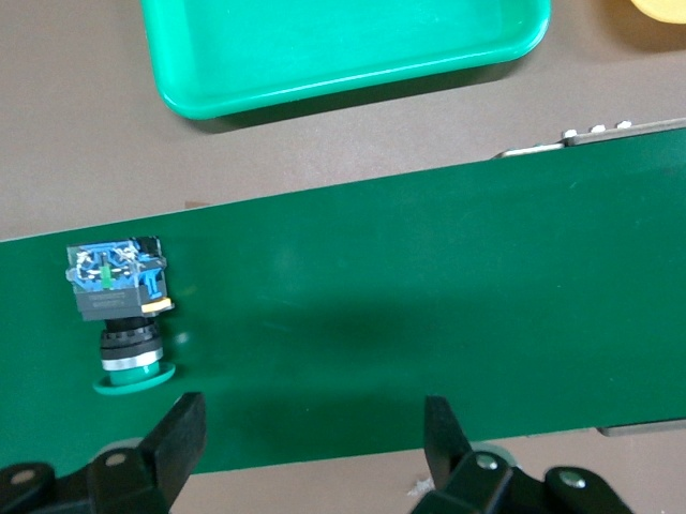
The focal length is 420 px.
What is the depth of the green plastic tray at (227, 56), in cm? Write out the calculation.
Physical size ≈ 23.0 cm
Opposite edges: (152, 59), (512, 59)
Size in the image = 512 - 152 = 360 px
Depth = focal length * physical size / size in the image = 420 * 23.0 / 360 = 26.8 cm
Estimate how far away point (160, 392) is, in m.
0.23
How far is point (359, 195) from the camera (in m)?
0.22
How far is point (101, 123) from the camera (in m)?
0.30
